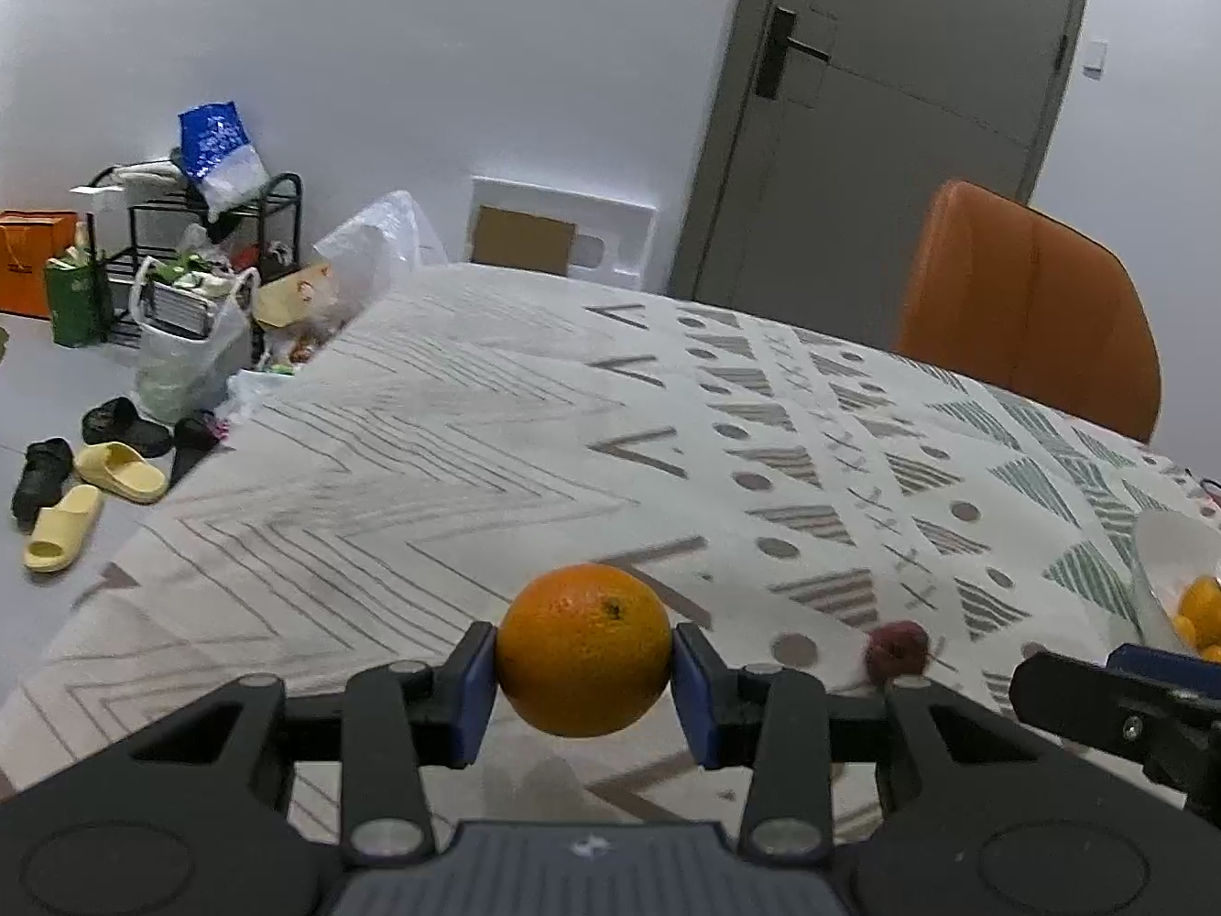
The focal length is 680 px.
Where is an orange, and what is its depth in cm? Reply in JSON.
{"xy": [585, 649], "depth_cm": 13.0}
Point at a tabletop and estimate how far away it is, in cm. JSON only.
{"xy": [430, 432], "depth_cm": 29.1}
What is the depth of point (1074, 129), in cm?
121.6
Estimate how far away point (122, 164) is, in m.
1.505
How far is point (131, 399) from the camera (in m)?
1.428
